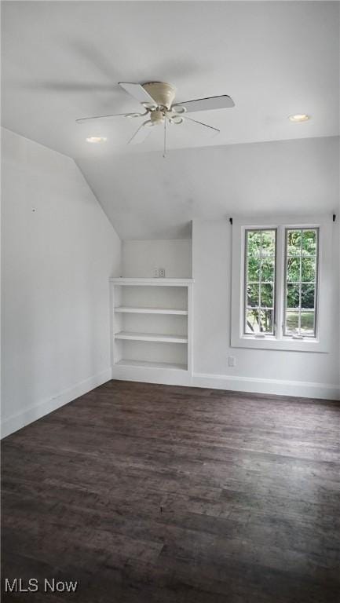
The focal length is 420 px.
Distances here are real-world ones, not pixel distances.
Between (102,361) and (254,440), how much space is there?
2.39 metres

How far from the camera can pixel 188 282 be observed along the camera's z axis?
5.11 meters

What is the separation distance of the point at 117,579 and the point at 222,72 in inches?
109

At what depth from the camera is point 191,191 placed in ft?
15.3

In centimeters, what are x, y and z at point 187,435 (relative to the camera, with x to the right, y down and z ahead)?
(15, 117, 364)

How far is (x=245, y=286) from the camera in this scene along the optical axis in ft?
16.6

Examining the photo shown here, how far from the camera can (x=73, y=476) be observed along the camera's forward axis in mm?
2904

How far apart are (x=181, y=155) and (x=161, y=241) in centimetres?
154

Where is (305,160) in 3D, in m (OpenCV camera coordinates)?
(1.30, -1.36, 4.01)

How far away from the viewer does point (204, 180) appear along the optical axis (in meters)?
4.49

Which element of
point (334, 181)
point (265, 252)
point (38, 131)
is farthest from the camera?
point (265, 252)

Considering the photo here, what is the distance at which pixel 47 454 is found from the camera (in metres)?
3.25

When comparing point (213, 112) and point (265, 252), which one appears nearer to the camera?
point (213, 112)

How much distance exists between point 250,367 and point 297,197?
2.02 meters

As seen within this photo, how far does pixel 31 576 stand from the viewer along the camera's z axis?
6.43 ft

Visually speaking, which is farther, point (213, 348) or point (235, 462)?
point (213, 348)

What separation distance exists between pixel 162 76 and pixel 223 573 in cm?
274

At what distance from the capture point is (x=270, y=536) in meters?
2.26

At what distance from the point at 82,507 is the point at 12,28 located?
2.64 m

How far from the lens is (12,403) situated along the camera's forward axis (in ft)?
11.9

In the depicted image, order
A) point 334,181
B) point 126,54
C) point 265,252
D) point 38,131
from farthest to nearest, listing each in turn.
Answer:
point 265,252 > point 334,181 > point 38,131 > point 126,54

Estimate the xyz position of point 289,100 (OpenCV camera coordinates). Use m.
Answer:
(0.82, -1.38, 2.85)

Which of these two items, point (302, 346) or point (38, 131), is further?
point (302, 346)
